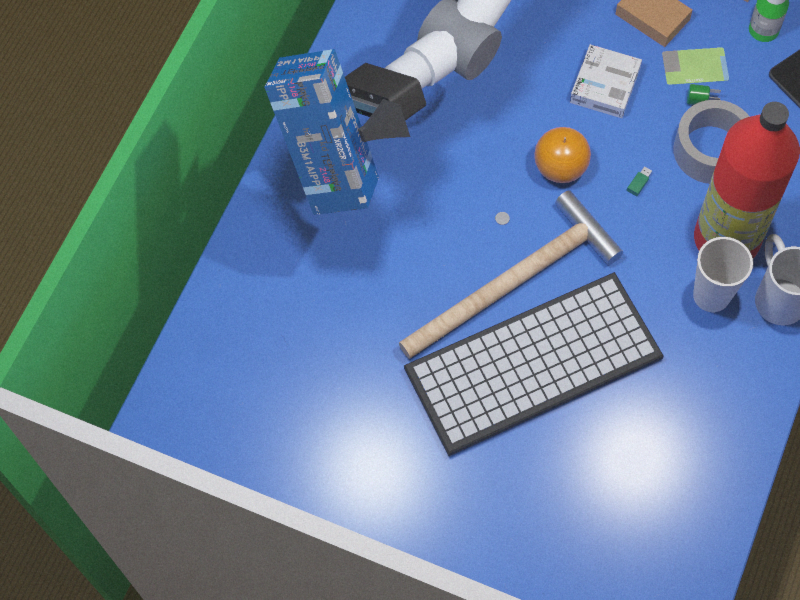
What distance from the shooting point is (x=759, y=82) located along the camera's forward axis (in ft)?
6.818

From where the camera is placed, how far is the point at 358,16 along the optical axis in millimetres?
2138

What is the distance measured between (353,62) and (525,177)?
0.298m

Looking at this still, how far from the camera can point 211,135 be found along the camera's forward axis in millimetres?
2163

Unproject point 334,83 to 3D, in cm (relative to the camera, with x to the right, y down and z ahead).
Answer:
(-7.6, -25.0, 174.8)

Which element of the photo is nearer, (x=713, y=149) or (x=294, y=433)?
(x=294, y=433)

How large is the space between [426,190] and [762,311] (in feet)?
1.528

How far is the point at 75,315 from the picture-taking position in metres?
1.922

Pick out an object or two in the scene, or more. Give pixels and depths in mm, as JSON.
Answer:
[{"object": "plug", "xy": [639, 181], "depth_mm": 2008}, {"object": "cup", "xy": [721, 268], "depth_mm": 1926}]

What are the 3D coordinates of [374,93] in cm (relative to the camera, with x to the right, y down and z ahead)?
(-3.0, -24.6, 179.9)

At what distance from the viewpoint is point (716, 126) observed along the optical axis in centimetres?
204.9

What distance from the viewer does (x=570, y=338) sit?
1911 mm

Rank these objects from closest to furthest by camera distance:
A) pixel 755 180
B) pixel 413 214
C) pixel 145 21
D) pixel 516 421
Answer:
pixel 755 180, pixel 516 421, pixel 413 214, pixel 145 21

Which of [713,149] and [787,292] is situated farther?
[713,149]

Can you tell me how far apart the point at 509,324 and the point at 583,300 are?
0.100 m

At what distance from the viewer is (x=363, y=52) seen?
2.114 m

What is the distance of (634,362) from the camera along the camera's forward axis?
1898 millimetres

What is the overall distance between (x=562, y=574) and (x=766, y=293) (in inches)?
17.13
